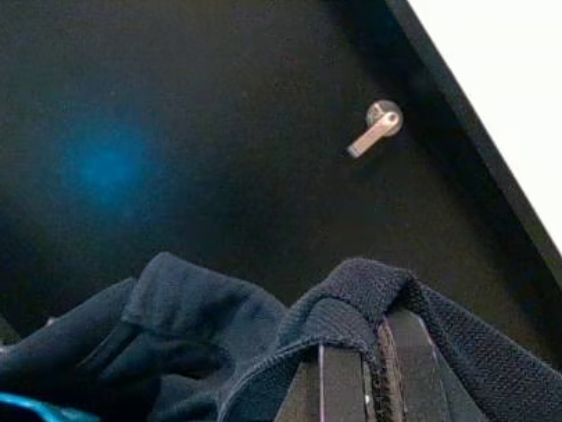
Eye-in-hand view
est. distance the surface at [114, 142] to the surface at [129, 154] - 3.2 centimeters
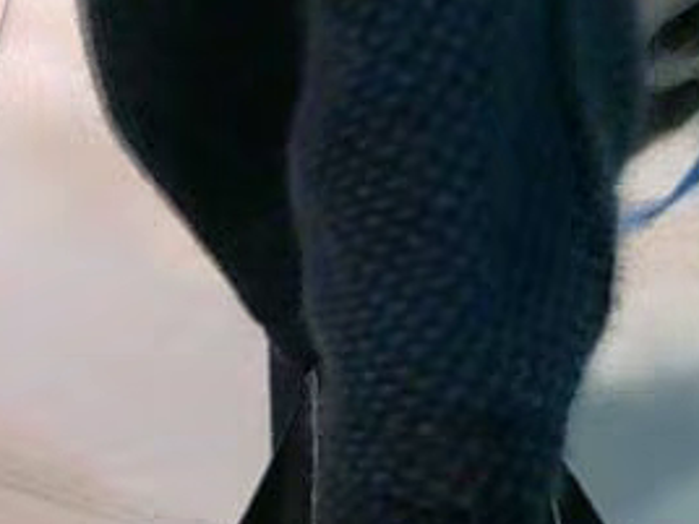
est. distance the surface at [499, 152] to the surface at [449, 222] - 0.5 centimeters
